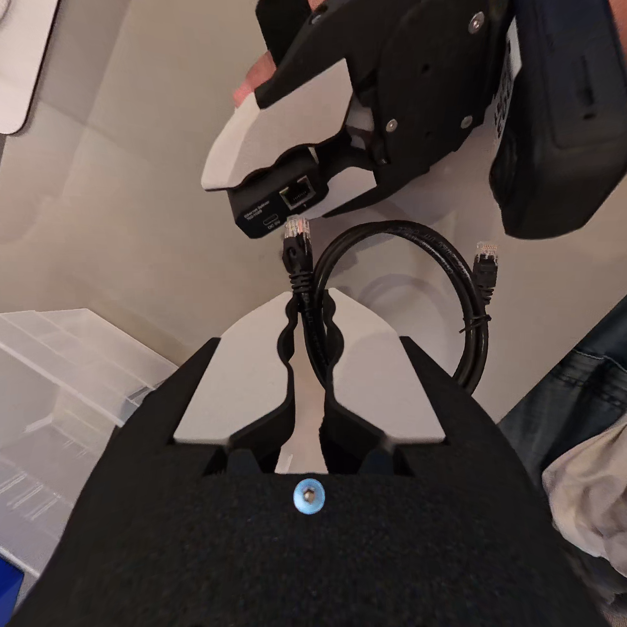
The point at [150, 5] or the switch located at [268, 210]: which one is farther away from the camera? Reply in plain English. In terms of distance to the camera, between the point at [150, 5] and the switch located at [268, 210] the larger belongs to the point at [150, 5].
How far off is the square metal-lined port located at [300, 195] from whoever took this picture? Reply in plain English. The range from the camera to the square metal-lined port located at [300, 195] is 141 mm.
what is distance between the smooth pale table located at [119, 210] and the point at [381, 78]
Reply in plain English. The distance separating the smooth pale table located at [119, 210] and the point at [381, 78] is roughly 279 mm.
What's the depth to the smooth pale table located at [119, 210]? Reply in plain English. The smooth pale table located at [119, 210] has a depth from the camera of 272 mm.
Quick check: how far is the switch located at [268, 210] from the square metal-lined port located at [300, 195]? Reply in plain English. As the crow flies, the switch located at [268, 210] to the square metal-lined port located at [300, 195] is 19 mm.
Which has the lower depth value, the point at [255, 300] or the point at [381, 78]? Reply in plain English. In the depth comparison of the point at [255, 300] and the point at [381, 78], the closer one is the point at [381, 78].
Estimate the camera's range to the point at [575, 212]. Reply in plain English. In this image, the depth of the point at [575, 212] is roughly 86 mm.
